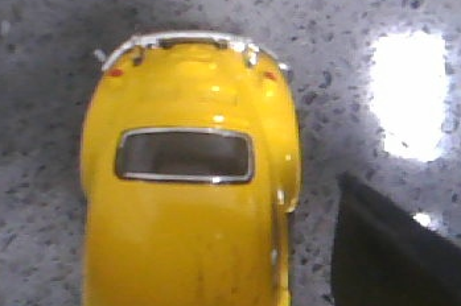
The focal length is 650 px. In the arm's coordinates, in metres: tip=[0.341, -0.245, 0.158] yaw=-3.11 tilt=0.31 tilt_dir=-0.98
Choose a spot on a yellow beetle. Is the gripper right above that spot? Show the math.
Yellow beetle: pixel (189, 153)
Going straight down, the gripper lands at: (154, 265)
Error right in the picture: about 0.006 m
Error up in the picture: about 0.020 m
Picture right, in the arm's axes = (cos(yaw), sin(yaw)) = (cos(-3.11), sin(-3.11)) = (-1.000, -0.032)
Picture up, in the arm's axes = (-sin(yaw), cos(yaw)) = (0.032, -1.000)
Move = error right * picture right + error up * picture up = 0.006 * (-1.000, -0.032) + 0.020 * (0.032, -1.000) = (-0.005, -0.020) m
New position = tip + move = (0.341, -0.245) + (-0.005, -0.020) = (0.336, -0.265) m
Length of the move = sqrt((-0.005)^2 + (-0.020)^2) = 0.021 m
Lined up (within 0.02 m)? 0.021 >= 0.02, so no
